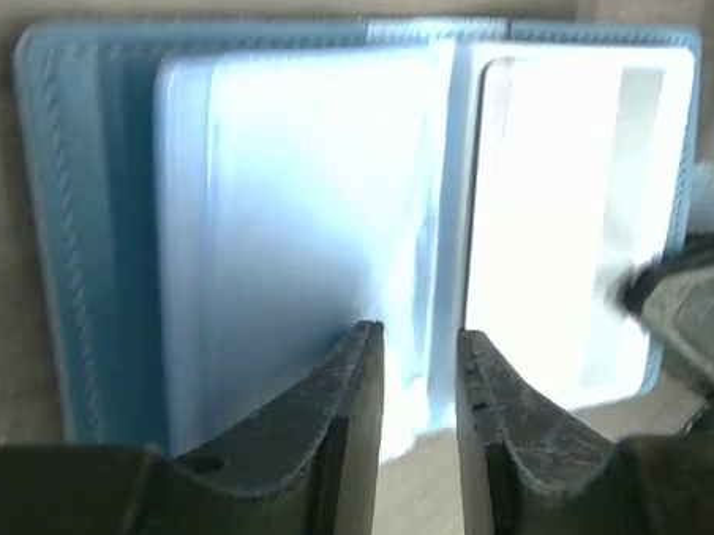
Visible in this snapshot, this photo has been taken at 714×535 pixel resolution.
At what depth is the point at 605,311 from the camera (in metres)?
0.175

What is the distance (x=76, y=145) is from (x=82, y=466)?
0.236 feet

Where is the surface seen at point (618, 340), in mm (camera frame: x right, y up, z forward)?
(71, -20, 179)

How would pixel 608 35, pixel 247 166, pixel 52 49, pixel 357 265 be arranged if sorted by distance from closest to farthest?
pixel 52 49
pixel 247 166
pixel 357 265
pixel 608 35

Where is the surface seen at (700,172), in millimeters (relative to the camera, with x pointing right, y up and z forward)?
(98, 27, 184)

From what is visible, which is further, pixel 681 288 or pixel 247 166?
pixel 681 288

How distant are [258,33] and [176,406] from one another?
0.207 feet

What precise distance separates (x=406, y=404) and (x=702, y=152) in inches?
7.77

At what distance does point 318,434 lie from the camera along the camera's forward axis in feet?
0.280

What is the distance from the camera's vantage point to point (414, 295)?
0.150 m

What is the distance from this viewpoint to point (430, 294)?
0.152 meters

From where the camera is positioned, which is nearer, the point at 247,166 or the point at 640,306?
the point at 247,166

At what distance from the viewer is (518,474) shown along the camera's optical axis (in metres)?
0.067

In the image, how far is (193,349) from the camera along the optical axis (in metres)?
0.116

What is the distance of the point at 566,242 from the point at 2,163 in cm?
12.1

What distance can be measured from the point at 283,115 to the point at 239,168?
0.040 feet

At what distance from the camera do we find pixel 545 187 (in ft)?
0.514

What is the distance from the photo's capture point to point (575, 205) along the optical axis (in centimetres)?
16.2

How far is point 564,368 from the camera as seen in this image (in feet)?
0.577

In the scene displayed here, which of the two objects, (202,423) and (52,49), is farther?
(202,423)

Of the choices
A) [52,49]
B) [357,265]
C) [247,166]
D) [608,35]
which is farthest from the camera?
[608,35]

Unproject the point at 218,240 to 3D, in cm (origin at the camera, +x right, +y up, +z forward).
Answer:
(-2.2, 0.4, 11.4)

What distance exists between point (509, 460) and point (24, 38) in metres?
0.079
